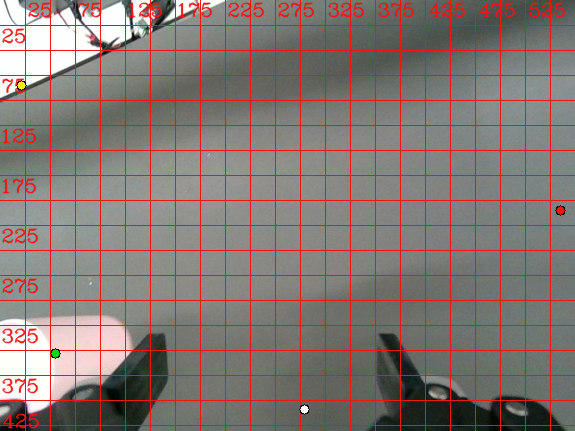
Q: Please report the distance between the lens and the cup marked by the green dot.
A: ~23.9 cm.
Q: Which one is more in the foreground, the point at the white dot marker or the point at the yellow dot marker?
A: The point at the white dot marker.
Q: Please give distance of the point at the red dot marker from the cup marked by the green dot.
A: ~62.7 cm.
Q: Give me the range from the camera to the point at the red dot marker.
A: ~51.7 cm.
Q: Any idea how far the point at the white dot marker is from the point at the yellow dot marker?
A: ~86.8 cm.
